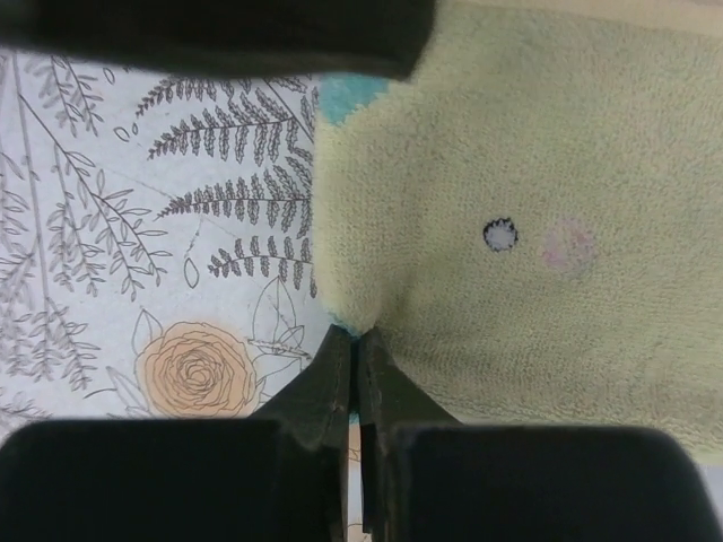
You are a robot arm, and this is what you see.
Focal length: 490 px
<question>camera distance: the surface at 186,105 less than the surface at 315,394? True or false?</question>
<answer>False</answer>
<question>How far is the surface at 258,272 to the surface at 131,116 in mm?</question>
<answer>Approximately 59 millimeters</answer>
<question>Looking at this photo, what's the depth of the surface at 540,416 in mm?</question>
<answer>Approximately 149 millimeters</answer>
<question>camera to the surface at 464,232 distance pls
Answer in mm.</question>
<answer>Approximately 139 millimeters</answer>
<question>How far does the surface at 540,416 sit from the surface at 465,401 in mm?</question>
<answer>Approximately 23 millimeters</answer>
